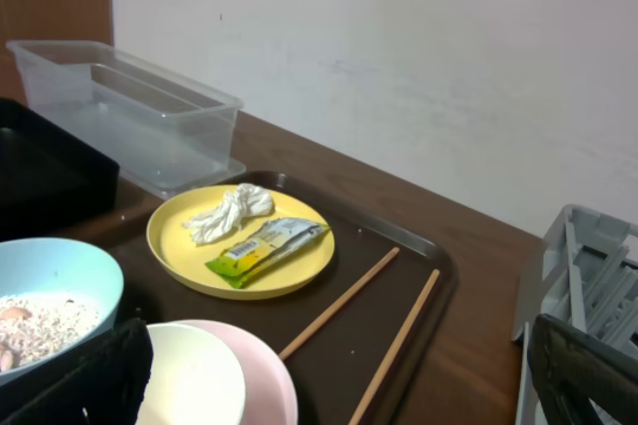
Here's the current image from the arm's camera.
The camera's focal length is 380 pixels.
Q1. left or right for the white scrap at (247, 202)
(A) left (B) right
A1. A

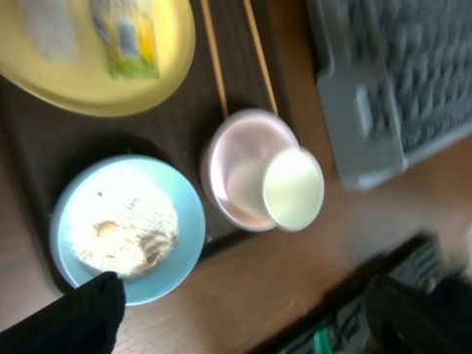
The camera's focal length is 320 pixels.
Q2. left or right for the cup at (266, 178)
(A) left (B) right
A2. B

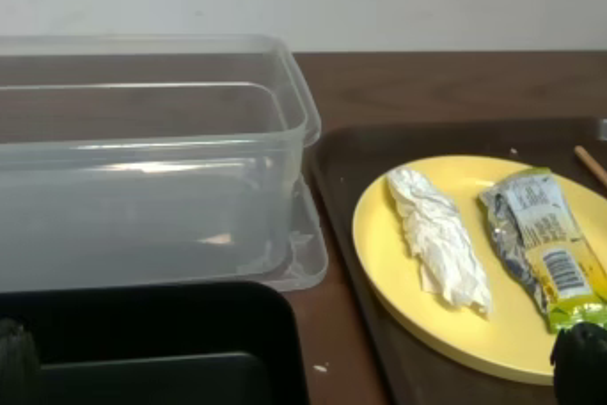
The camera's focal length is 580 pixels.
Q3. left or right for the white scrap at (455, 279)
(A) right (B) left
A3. A

